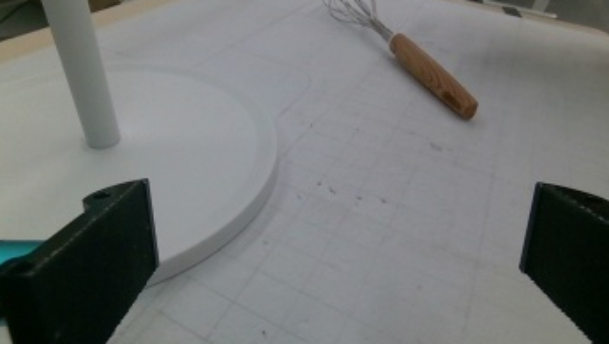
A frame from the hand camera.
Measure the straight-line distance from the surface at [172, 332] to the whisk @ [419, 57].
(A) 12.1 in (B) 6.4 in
A
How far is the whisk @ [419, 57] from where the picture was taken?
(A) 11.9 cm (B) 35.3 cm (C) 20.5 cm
B
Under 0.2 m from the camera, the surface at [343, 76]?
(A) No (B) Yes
A
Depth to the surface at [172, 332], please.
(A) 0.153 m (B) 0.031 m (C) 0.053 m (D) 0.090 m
A
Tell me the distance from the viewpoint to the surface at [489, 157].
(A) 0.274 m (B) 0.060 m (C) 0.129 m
A
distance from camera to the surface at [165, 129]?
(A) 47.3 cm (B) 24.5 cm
B
